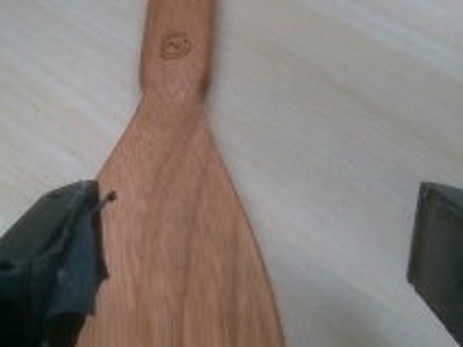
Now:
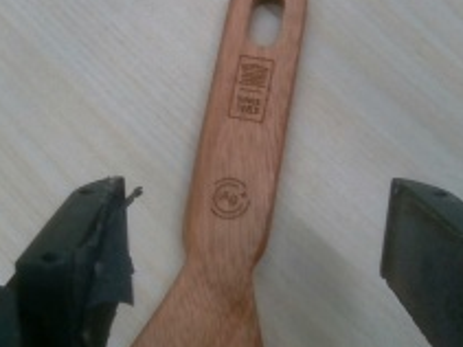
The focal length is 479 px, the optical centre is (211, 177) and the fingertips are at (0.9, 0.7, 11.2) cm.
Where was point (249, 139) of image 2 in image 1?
[185, 5]
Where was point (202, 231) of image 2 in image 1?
[155, 70]
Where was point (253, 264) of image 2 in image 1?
[201, 89]
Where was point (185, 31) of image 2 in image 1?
out of view
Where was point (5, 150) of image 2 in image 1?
out of view
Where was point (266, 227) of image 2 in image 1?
[207, 59]
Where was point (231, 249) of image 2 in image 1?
[180, 78]
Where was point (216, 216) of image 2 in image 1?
[164, 58]
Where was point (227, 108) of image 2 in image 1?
out of view
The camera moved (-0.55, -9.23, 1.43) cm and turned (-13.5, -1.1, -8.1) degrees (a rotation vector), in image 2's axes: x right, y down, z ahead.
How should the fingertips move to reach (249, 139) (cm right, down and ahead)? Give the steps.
In image 1: (185, 5)
Lens distortion: small
Corrected for the turn = (185, 5) rotated by (13.5, 1.1, 8.1) degrees = (228, -138)
Parallax in y = -138 − 139 = -277 px
Pixels from centre = -138 − 177 = -315 px
Depth = (focal length × move down − pixels from centre × move ahead) ÷ parallax = (479 × (-9.23) − (-315) × 1.43) ÷ (-277) = (-4421.17 − (-450.45)) ÷ (-277) = -3970.72 ÷ (-277) = 14.3 cm
Right of the camera = (x − centre x) × depth ÷ focal length = (249 − 211) × 14.3 ÷ 479 = 1.1 cm
Down from the camera = (y − centre y) × depth ÷ focal length = (139 − 177) × 14.3 ÷ 479 = -1.1 cm
Offset = (right, down, depth) − fingertips = (1.1, -1.1, 14.3) − (0.9, 0.7, 11.2) = (0.2, -1.8, 3.1) cm
Would closing now pinch that exact spot? no
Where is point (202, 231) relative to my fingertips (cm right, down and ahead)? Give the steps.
In image 1: (155, 70)
Lens distortion: small
Corrected for the turn = (155, 70) rotated by (13.5, 1.1, 8.1) degrees = (185, -64)
Parallax in y = -64 − 231 = -295 px
Pixels from centre = -64 − 177 = -241 px
Depth = (focal length × move down − pixels from centre × move ahead) ÷ parallax = (479 × (-9.23) − (-241) × 1.43) ÷ (-295) = (-4421.17 − (-344.63)) ÷ (-295) = -4076.54 ÷ (-295) = 13.8 cm
Right of the camera = (x − centre x) × depth ÷ focal length = (202 − 211) × 13.8 ÷ 479 = -0.3 cm
Down from the camera = (y − centre y) × depth ÷ focal length = (231 − 177) × 13.8 ÷ 479 = 1.6 cm
Offset = (right, down, depth) − fingertips = (-0.3, 1.6, 13.8) − (0.9, 0.7, 11.2) = (-1.2, 0.9, 2.6) cm
Would closing now pinch that exact spot? no
